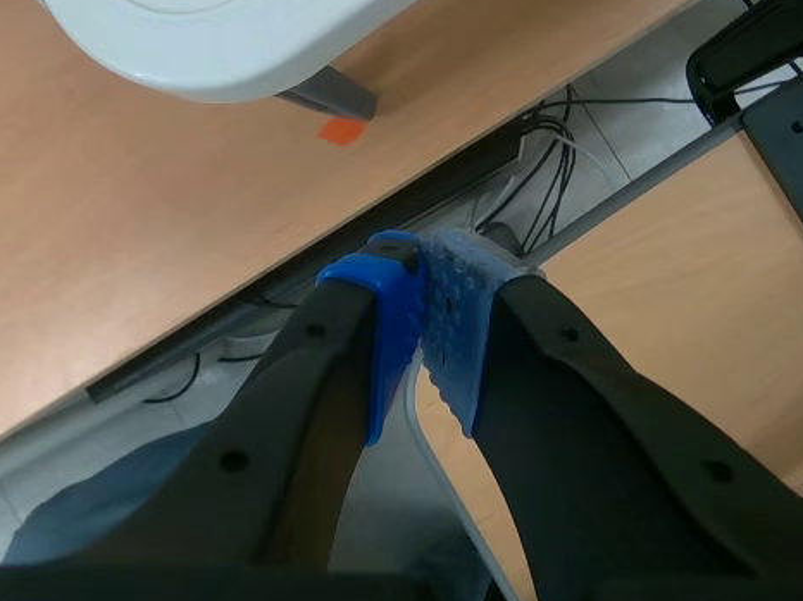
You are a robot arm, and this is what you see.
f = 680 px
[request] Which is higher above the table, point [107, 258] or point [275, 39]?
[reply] Point [275, 39]
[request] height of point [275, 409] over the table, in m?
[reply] 0.329 metres
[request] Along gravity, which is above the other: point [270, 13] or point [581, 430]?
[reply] Point [581, 430]
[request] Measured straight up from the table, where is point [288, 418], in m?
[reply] 0.330 metres
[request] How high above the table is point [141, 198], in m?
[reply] 0.000 metres
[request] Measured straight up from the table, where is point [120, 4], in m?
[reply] 0.224 metres
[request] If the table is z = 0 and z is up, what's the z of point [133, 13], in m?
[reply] 0.224 metres
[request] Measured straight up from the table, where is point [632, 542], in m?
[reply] 0.325 metres
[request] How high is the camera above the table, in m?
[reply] 0.401 metres
